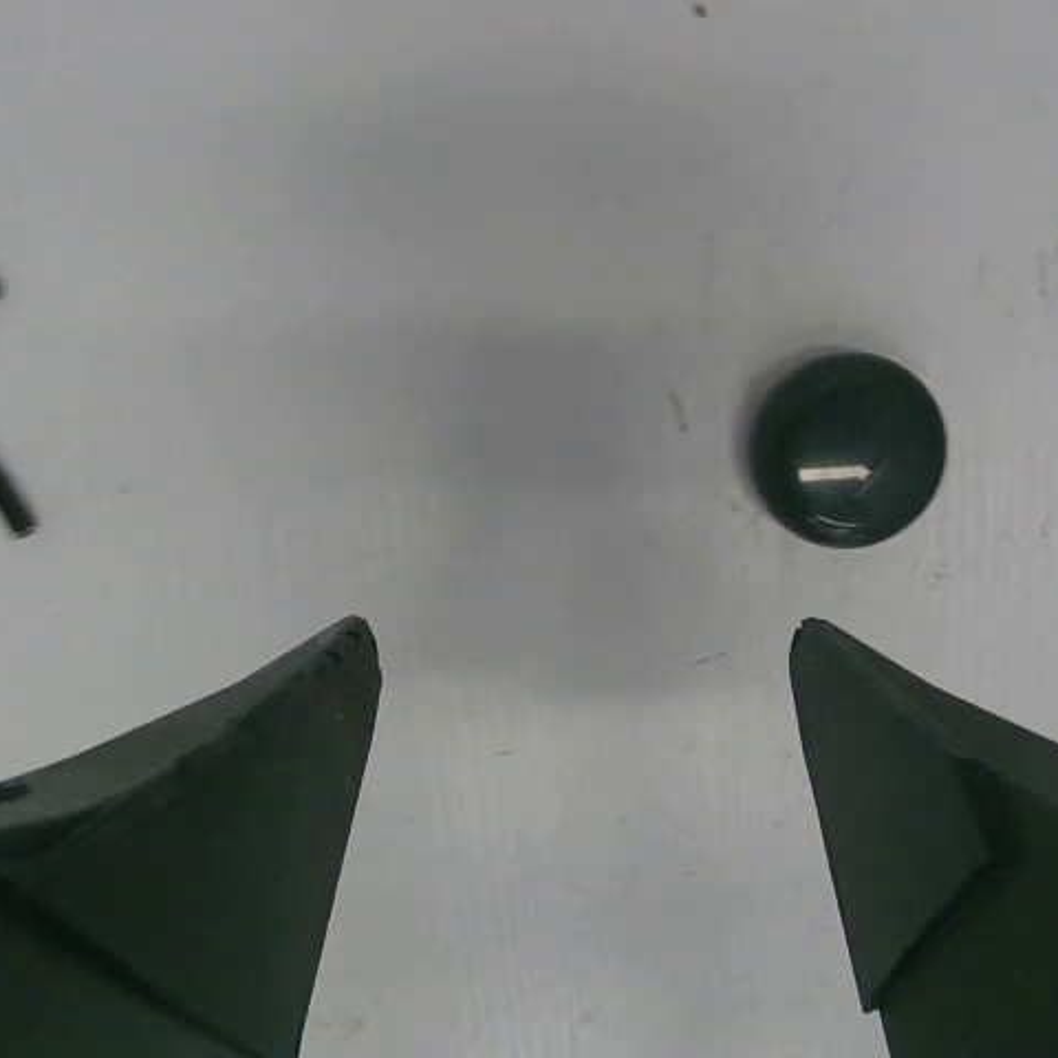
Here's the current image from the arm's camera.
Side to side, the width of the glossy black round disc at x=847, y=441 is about 2 inches.
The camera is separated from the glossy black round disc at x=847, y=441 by 8 inches.
